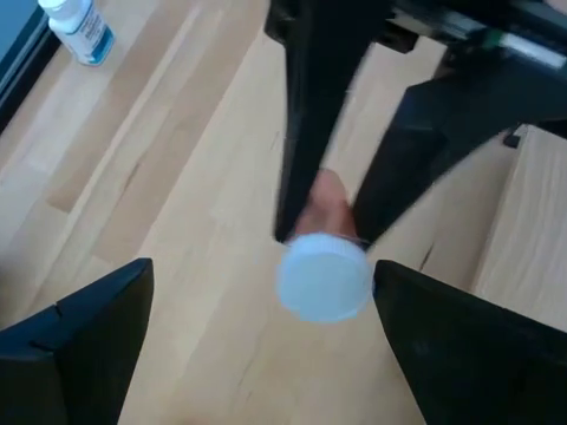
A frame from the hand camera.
Prompt: What width must the gripper clear to close on the white cap located at 325,285?
Response: 2.6cm.

Prompt: How far from the camera would you say the white bottle located at 78,25 is?
Response: 41.3cm.

Prompt: What distance separates the white bottle located at 78,25 from the white cap located at 325,285?
Response: 42.5cm.

